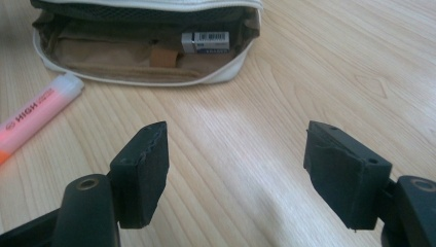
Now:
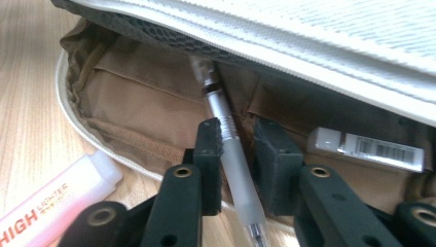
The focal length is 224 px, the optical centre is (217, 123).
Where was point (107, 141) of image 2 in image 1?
[72, 69]
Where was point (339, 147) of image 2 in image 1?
[193, 40]
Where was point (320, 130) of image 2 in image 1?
[182, 34]
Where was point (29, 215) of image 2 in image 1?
[32, 105]
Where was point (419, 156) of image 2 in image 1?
[227, 35]
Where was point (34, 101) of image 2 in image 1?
[18, 66]
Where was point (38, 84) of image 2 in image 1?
[19, 58]
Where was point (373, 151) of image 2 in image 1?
[207, 38]
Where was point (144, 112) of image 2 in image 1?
[93, 54]
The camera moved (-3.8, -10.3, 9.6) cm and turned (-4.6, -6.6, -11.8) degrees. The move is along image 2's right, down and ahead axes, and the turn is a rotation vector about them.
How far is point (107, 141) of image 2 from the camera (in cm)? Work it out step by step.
Same point in image 1: (72, 69)
Lens distortion: small
Corrected for the turn = (72, 69) rotated by (4.6, 6.6, 11.8) degrees = (118, 28)
Parallax in y = 28 - 141 = -113 px
Pixels from centre = 28 - 123 = -95 px
Depth = (focal length * move down - pixels from centre * move ahead) / parallax = (224 * (-10.3) - (-95) * 9.6) / (-113) = (-2307.2 - (-912)) / (-113) = -1395.2 / (-113) = 12.3 cm
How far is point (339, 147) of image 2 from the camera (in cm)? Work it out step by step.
Same point in image 1: (193, 40)
Lens distortion: small
Corrected for the turn = (193, 40) rotated by (4.6, 6.6, 11.8) degrees = (238, 18)
Parallax in y = 18 - 147 = -129 px
Pixels from centre = 18 - 123 = -105 px
Depth = (focal length * move down - pixels from centre * move ahead) / parallax = (224 * (-10.3) - (-105) * 9.6) / (-129) = (-2307.2 - (-1008)) / (-129) = -1299.2 / (-129) = 10.1 cm
